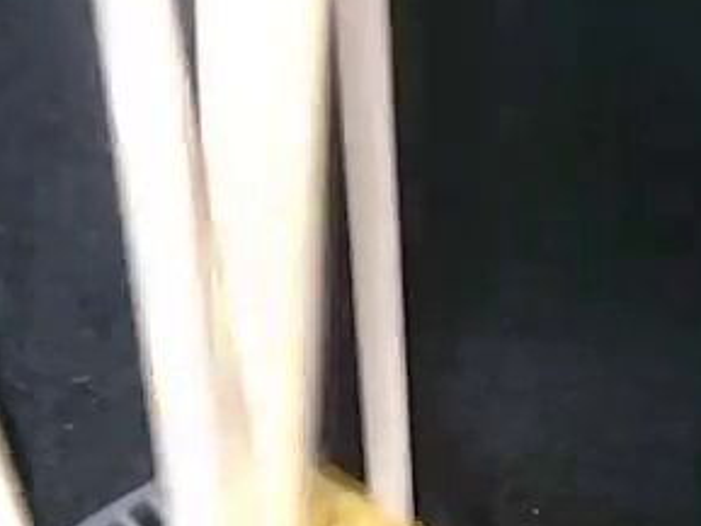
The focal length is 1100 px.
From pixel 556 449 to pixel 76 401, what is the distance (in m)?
0.065

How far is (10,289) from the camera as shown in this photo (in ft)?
0.454

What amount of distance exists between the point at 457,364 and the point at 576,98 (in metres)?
0.037

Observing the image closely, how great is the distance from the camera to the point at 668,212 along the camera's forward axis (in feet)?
0.454

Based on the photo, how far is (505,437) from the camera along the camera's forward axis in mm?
150

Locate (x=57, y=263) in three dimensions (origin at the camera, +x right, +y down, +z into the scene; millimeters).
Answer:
(-37, 0, 137)

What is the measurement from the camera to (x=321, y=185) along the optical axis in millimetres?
128

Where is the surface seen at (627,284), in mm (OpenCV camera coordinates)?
(35, 3, 142)

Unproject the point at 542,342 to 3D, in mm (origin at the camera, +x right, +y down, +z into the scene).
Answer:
(25, 10, 144)

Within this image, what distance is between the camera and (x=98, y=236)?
5.35 inches

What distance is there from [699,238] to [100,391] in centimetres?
7.9

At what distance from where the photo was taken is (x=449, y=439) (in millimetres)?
149

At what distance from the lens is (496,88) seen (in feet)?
0.430

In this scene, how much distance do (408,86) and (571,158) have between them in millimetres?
22

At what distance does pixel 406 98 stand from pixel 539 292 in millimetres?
31

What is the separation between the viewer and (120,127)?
12.8 cm

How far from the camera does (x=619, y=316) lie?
0.471 feet

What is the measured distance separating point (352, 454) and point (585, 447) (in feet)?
0.104
